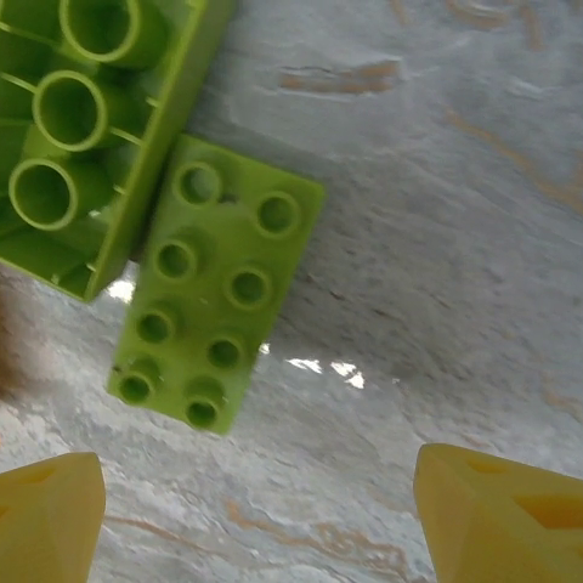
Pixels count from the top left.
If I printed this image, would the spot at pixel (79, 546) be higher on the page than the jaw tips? No
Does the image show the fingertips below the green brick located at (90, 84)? Yes
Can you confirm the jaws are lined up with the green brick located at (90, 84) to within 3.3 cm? No
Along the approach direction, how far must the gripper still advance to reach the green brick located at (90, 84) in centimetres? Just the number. 1.7
